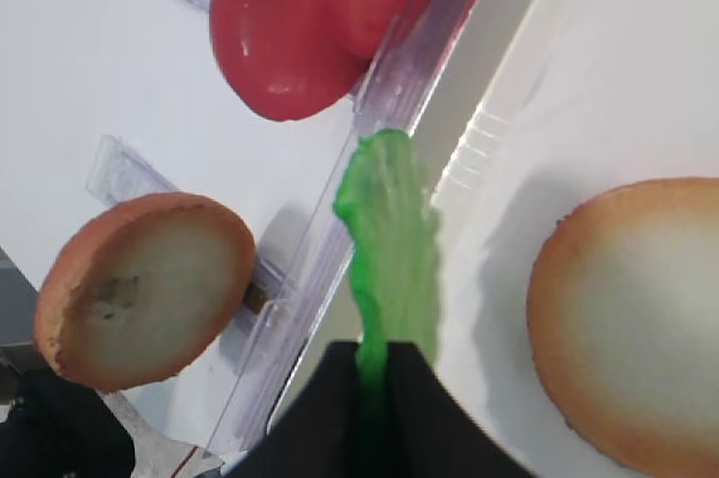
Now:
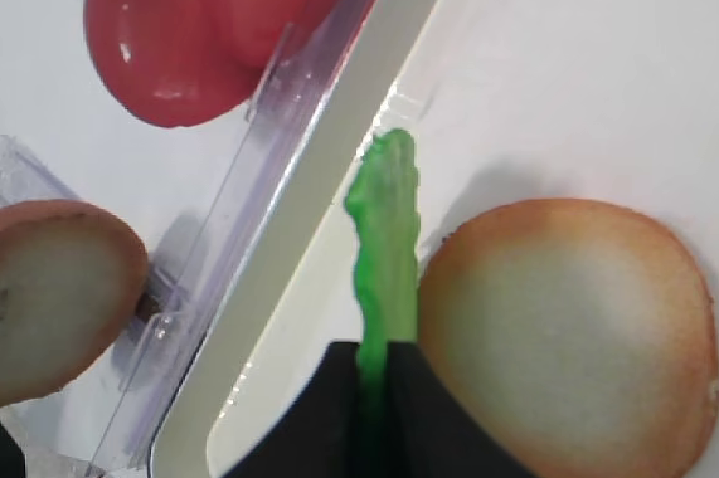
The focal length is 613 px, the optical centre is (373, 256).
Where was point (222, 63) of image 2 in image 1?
[331, 56]
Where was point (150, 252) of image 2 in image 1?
[256, 244]
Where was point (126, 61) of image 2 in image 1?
[245, 57]
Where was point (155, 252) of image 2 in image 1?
[259, 244]
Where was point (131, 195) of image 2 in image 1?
[236, 190]
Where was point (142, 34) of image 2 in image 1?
[262, 31]
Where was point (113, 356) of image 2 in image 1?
[221, 345]
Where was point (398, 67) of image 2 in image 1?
[504, 51]
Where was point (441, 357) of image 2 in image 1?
[557, 341]
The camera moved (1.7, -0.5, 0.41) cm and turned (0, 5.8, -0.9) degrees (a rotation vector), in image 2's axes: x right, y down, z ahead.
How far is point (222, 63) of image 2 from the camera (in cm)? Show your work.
Match in image 1: (331, 56)
Lens distortion: small
Corrected for the turn = (331, 56) rotated by (0, -5.8, 0.9) degrees = (271, 52)
Disparity in x = 271 - 222 = 49 px
Pixels from centre = 271 - 373 = -102 px
Depth = (focal length * move right - pixels from centre * move ahead) / disparity = (613 * 1.7 - (-102) * 0.41) / 49 = (1042.1 - (-41.82)) / 49 = 1083.92 / 49 = 22.1 cm
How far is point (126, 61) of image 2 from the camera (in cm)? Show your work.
Match in image 1: (245, 57)
Lens distortion: small
Corrected for the turn = (245, 57) rotated by (0, -5.8, 0.9) degrees = (182, 49)
Disparity in x = 182 - 126 = 56 px
Pixels from centre = 182 - 373 = -191 px
Depth = (focal length * move right - pixels from centre * move ahead) / disparity = (613 * 1.7 - (-191) * 0.41) / 56 = (1042.1 - (-78.31)) / 56 = 1120.41 / 56 = 20.0 cm
